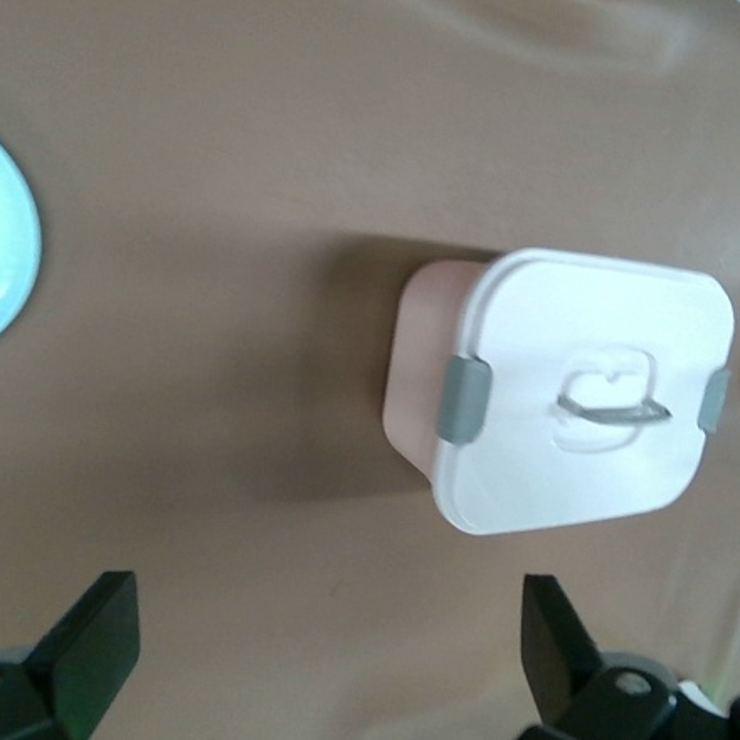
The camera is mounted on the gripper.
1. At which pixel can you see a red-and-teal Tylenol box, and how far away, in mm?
I can't see the red-and-teal Tylenol box here.
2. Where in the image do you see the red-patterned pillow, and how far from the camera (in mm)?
I can't see the red-patterned pillow here.
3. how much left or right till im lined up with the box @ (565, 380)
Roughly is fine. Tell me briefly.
Something like 172 mm right.
